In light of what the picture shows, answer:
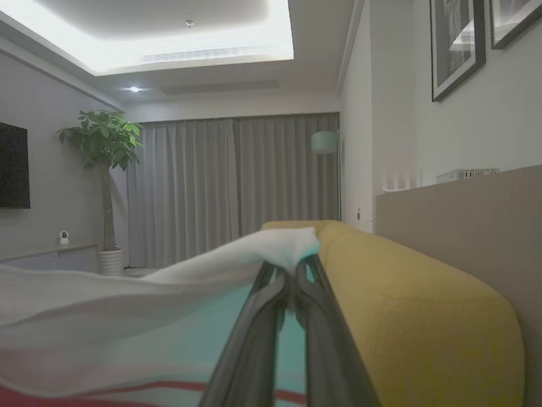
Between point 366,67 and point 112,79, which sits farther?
point 112,79

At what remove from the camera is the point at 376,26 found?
6.008 ft

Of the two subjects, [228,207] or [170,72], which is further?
[228,207]

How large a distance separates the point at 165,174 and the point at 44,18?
2038mm

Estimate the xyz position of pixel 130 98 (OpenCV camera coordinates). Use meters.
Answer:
(-1.960, -1.461, 4.117)

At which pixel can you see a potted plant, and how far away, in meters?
(102, 169), 3.506 meters

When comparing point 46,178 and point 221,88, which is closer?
point 46,178

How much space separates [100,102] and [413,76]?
146.79 inches

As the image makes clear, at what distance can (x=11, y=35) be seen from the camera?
8.412 feet

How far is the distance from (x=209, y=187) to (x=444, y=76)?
3211 millimetres

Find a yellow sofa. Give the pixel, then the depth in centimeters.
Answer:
(413, 316), 46.8 centimeters

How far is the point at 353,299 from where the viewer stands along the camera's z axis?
2.107 ft

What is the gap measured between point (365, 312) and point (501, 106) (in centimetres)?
94.4

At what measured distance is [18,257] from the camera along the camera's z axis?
2200 mm

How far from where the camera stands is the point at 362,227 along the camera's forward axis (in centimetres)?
211.6

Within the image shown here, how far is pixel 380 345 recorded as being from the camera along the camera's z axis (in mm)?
479

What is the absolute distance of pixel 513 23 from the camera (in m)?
0.836

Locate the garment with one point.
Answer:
(96, 294)

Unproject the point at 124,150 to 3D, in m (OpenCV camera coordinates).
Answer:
(-1.709, -0.618, 3.406)

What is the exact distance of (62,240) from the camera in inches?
116.79
